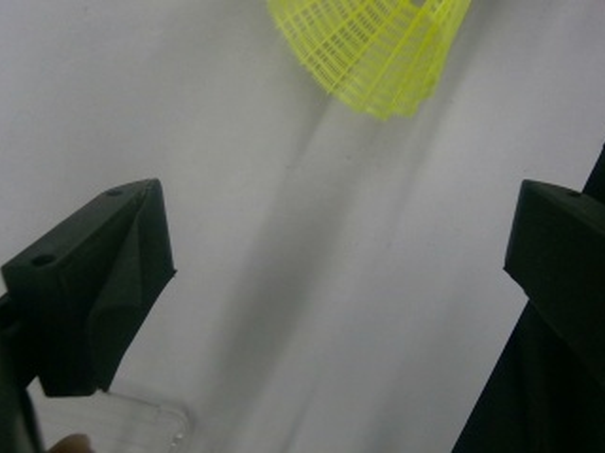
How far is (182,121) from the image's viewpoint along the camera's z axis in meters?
0.148

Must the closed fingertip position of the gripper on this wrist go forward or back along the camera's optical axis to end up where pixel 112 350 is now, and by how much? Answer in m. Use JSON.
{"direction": "back", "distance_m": 0.034}

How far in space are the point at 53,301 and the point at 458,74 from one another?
0.496 feet

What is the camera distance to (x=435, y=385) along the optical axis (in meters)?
0.177

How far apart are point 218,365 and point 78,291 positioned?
11.0 cm

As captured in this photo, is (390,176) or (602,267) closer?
(602,267)

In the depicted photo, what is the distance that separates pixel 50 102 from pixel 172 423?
0.128 meters

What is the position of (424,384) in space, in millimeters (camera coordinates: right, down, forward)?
(53, 69, 176)

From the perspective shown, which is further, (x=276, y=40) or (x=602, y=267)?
(x=276, y=40)

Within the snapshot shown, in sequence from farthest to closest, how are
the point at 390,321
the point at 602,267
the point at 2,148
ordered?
the point at 390,321
the point at 2,148
the point at 602,267

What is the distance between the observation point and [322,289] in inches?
6.47

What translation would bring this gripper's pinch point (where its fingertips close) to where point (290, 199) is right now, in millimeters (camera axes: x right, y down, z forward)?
(-14, -6, 49)

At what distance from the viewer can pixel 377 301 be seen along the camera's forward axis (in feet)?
0.550

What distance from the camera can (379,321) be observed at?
169 mm

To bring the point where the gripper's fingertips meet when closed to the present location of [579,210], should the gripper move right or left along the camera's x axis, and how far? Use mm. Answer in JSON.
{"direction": "right", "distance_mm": 43}

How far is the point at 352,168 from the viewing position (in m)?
0.157

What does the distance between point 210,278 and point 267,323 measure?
0.095ft

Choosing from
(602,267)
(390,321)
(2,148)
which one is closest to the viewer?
(602,267)

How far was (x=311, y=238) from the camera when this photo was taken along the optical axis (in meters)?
0.160

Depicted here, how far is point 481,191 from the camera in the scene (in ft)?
0.538

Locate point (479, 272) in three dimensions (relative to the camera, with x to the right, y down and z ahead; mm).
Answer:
(75, 20, 170)

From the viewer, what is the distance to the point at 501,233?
0.551 ft

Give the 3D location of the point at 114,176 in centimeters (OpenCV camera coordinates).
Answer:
(-6.7, -1.8, 14.9)

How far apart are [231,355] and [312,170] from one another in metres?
0.080

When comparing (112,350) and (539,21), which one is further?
(539,21)

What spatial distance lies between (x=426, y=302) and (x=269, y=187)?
81mm

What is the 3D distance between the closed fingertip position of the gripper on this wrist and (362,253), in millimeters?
60
